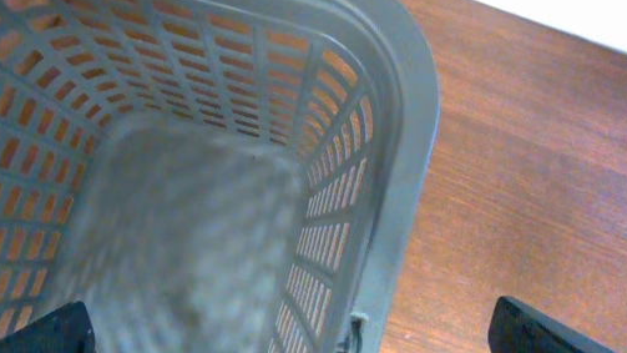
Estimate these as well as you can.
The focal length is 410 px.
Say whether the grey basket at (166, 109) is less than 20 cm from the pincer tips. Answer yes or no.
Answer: no
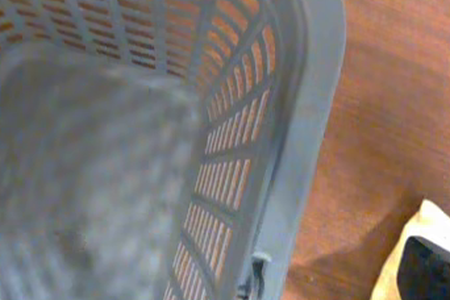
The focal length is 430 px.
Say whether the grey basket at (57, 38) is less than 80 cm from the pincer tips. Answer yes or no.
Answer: yes
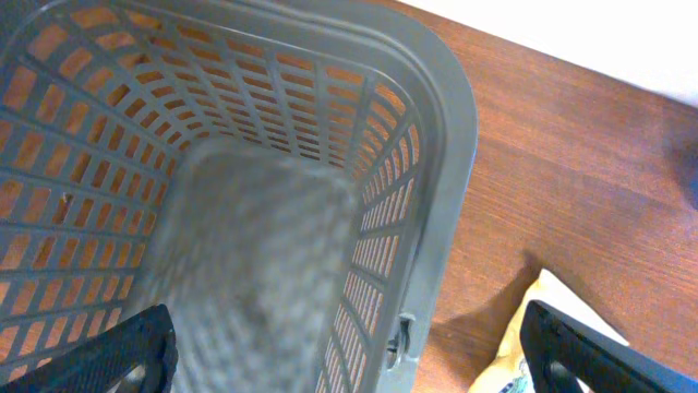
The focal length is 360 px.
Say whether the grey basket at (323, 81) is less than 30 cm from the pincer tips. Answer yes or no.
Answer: yes
